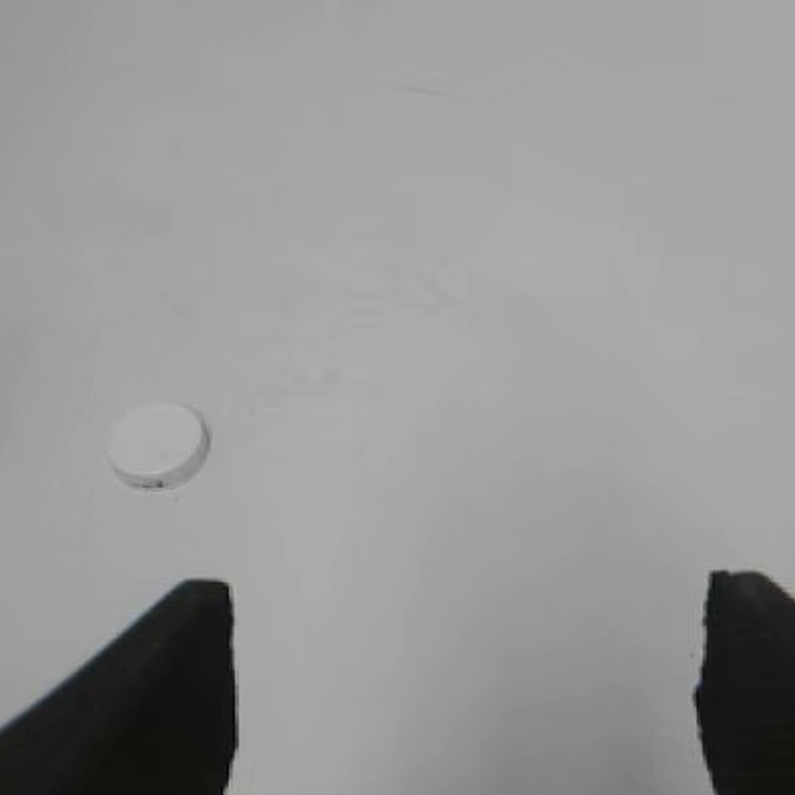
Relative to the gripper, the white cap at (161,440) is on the left.
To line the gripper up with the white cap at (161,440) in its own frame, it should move 12.5 cm left and 9.4 cm down.
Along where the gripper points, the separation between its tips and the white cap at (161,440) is 27.7 cm.
